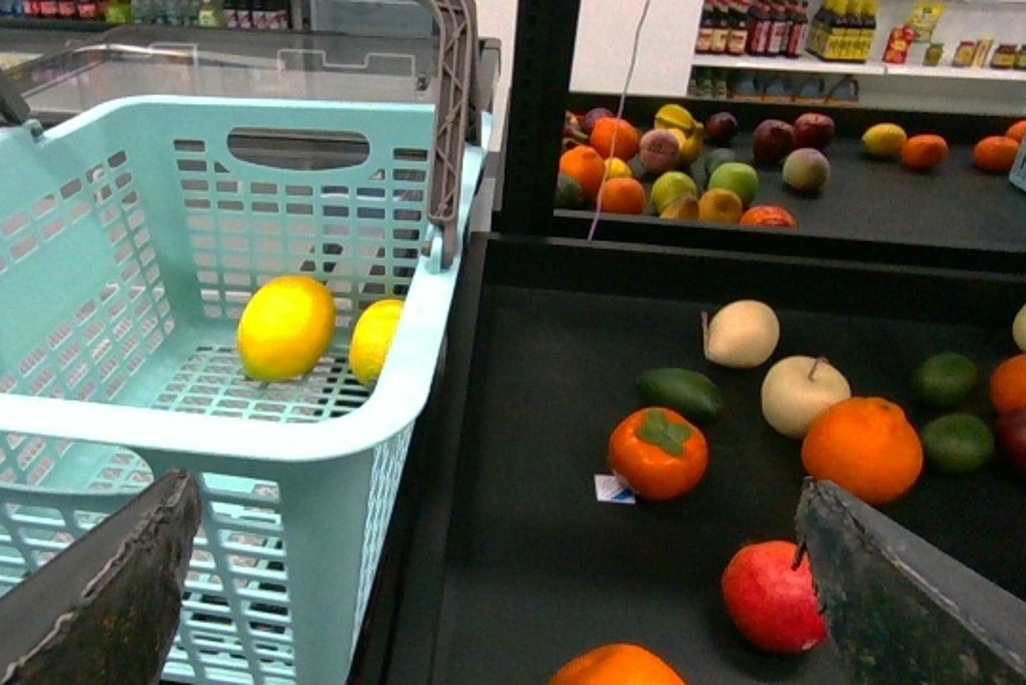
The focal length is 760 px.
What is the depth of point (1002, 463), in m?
0.740
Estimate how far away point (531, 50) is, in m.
0.902
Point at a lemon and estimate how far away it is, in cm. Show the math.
Location: (285, 333)
Edge pixels: (286, 276), (286, 378)
Size in pixels = 378 − 276 = 102 px
Actual size ≈ 7.5 cm
Distance from the camera = focal length × actual size ÷ size in pixels = 760 × 7.5 ÷ 102 = 55.9 cm
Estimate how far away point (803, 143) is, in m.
1.568
